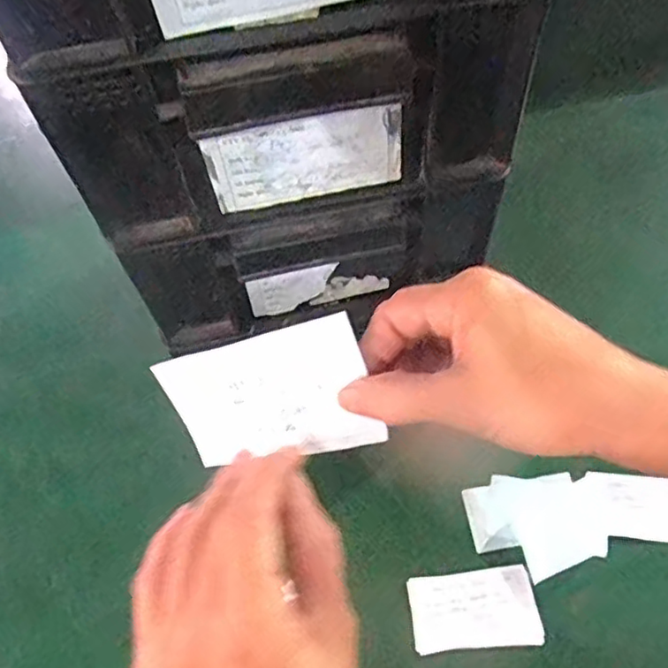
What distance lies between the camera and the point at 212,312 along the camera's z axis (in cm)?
44.4

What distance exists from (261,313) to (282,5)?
22.6cm

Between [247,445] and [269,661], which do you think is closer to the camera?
[269,661]

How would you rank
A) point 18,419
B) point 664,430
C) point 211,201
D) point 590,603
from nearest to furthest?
point 664,430 → point 211,201 → point 590,603 → point 18,419

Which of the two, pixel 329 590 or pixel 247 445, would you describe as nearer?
pixel 329 590

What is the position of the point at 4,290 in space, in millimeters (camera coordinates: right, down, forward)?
(-397, -53, 772)

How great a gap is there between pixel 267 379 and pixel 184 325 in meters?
0.177

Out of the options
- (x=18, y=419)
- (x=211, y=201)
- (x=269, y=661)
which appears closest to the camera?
(x=269, y=661)

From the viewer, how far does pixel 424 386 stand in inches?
9.68

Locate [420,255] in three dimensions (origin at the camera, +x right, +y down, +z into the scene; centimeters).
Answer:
(5.9, -5.3, 43.6)

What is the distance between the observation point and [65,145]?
30.5 centimetres

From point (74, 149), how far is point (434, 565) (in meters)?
0.461

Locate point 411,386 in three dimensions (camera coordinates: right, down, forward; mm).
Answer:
(30, 21, 250)

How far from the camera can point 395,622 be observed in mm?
545

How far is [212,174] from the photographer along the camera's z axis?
13.57 inches

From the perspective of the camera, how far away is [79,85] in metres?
0.287

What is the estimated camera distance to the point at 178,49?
283 mm

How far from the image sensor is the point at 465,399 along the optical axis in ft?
0.779

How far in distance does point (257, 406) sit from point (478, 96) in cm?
19.7

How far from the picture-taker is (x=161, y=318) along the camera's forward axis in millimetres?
441

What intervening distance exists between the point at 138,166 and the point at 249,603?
8.92 inches

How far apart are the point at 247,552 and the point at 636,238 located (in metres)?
0.889

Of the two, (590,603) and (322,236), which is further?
(590,603)
